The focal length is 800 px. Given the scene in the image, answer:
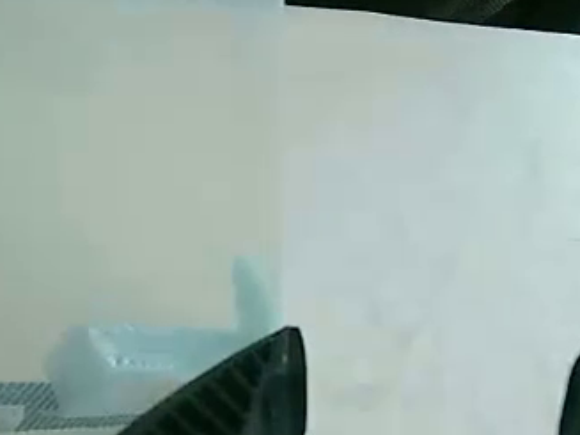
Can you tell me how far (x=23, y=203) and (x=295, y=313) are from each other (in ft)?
0.390

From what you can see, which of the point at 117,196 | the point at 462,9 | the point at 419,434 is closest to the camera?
the point at 419,434

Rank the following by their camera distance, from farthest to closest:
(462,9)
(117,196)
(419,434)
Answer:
(462,9), (117,196), (419,434)

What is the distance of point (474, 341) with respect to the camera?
26.5cm

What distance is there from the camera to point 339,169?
33.6 cm

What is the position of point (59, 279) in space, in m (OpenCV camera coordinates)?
(-0.080, 0.022, 0.289)

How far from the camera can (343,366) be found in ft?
0.850

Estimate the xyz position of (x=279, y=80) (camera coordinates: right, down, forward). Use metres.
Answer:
(-0.005, -0.065, 0.385)

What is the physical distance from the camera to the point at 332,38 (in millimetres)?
411

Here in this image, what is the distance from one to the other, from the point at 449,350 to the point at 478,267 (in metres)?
0.042

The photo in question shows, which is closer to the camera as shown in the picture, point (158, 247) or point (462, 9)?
point (158, 247)

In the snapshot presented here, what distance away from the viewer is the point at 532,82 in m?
0.383

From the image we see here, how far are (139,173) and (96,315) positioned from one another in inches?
3.00

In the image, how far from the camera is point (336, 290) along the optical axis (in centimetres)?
28.5

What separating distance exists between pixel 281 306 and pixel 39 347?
79 millimetres

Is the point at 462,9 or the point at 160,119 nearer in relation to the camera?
the point at 160,119

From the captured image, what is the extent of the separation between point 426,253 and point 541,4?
1.429 ft

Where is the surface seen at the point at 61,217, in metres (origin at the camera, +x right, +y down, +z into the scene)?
(-0.087, 0.000, 0.314)

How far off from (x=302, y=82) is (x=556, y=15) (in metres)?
0.361

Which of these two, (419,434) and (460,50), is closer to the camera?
(419,434)

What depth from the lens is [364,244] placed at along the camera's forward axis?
0.302 metres

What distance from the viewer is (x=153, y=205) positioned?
0.318 metres

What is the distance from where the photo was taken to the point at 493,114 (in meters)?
0.364
